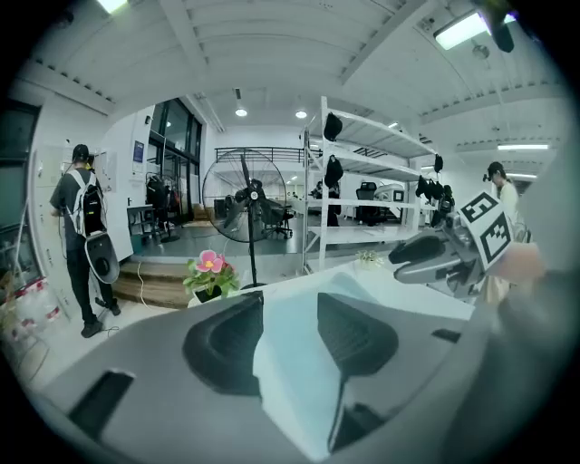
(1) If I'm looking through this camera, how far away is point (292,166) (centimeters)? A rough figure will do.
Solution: About 675 cm
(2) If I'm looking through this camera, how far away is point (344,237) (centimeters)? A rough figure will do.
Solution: About 133 cm
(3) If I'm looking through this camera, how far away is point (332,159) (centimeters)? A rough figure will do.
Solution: About 105 cm
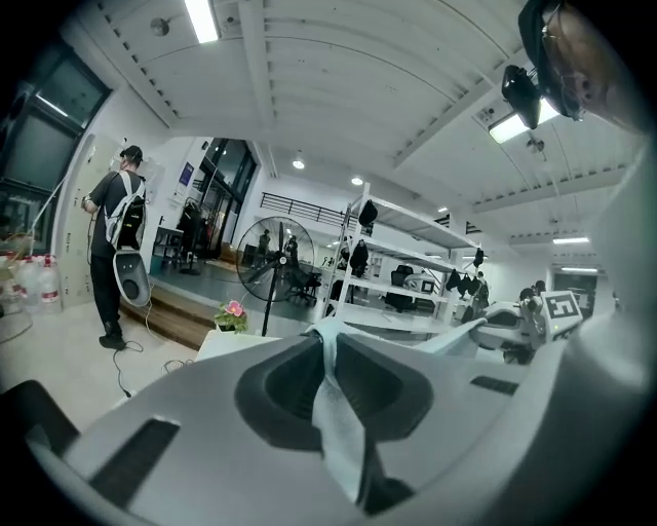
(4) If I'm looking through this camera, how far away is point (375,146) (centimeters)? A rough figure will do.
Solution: About 190 cm
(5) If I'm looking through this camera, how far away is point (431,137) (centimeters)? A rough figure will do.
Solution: About 126 cm
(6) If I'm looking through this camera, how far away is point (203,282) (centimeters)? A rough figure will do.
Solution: About 227 cm
